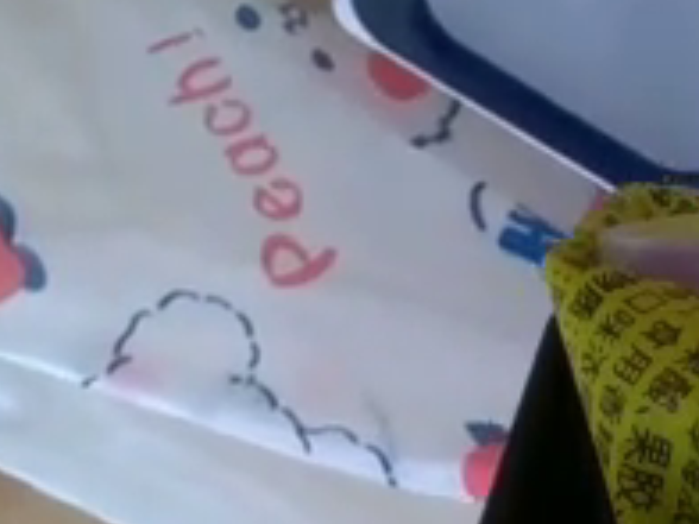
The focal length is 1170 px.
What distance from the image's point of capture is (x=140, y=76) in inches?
12.55

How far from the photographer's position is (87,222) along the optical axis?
303mm

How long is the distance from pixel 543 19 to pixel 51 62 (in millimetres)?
151

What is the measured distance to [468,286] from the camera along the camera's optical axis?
29.1 cm

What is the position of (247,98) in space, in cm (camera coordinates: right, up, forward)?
(-2.4, 4.1, 31.5)

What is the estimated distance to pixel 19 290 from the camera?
0.978 feet

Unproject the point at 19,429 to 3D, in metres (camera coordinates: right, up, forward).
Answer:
(-0.109, -0.058, 0.422)

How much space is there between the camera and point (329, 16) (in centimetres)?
35.7

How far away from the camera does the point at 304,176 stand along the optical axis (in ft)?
0.997

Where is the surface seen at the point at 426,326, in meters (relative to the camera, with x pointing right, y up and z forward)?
(0.019, -0.016, 0.287)

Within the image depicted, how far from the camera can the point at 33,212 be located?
30.6 cm

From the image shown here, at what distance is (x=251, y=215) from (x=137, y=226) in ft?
0.089

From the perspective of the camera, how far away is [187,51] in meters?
0.322

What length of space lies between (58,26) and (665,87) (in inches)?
6.86

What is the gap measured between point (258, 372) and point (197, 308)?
22 millimetres

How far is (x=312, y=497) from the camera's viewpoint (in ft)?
1.370

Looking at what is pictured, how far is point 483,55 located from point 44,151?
0.126 metres
